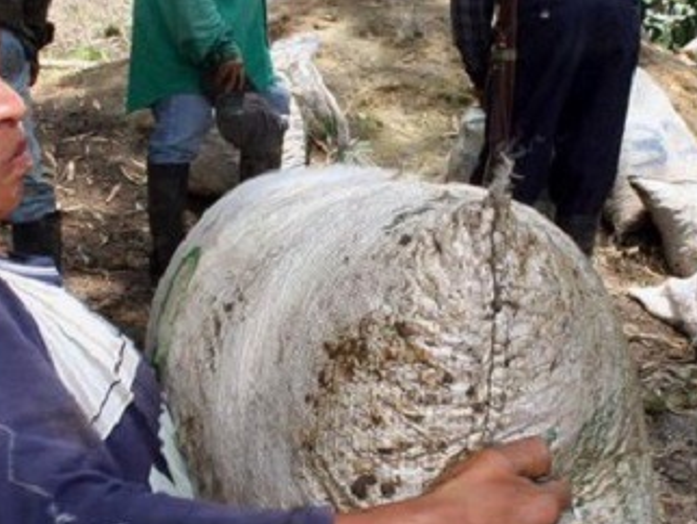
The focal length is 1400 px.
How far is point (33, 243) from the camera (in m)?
4.266
